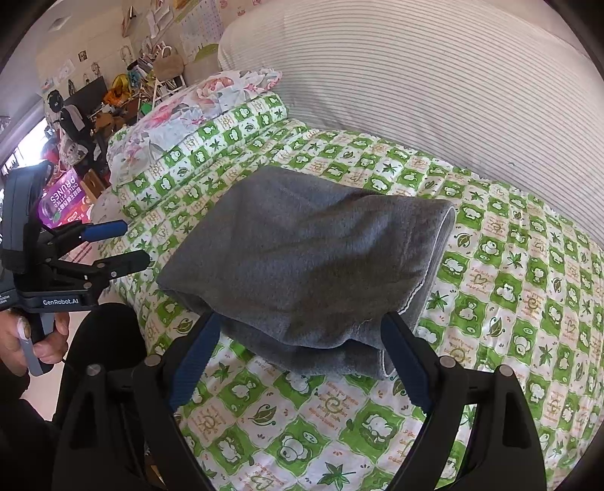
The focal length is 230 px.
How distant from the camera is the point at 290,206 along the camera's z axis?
26.9cm

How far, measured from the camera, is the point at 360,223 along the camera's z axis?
0.716 ft

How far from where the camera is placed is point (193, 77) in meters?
0.943

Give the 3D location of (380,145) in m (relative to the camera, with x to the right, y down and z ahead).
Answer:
(0.152, -0.199, 0.394)

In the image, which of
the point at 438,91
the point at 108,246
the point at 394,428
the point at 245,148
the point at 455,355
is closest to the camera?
the point at 394,428

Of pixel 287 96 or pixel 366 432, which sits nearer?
pixel 366 432

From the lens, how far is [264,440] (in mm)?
151

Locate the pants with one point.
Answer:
(310, 257)

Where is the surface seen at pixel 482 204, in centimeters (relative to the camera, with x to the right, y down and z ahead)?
(26.8, -6.6, 26.1)

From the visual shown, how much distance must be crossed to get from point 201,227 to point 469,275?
0.339 m

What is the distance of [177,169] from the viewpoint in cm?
42.2

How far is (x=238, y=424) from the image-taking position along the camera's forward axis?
0.167 m

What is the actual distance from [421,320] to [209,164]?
0.494 metres

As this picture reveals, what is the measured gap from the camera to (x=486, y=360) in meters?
0.151

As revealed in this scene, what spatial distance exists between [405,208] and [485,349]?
0.166m

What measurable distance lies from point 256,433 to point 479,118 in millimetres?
549

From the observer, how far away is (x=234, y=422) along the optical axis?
16.9 cm

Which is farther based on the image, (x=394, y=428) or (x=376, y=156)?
(x=376, y=156)
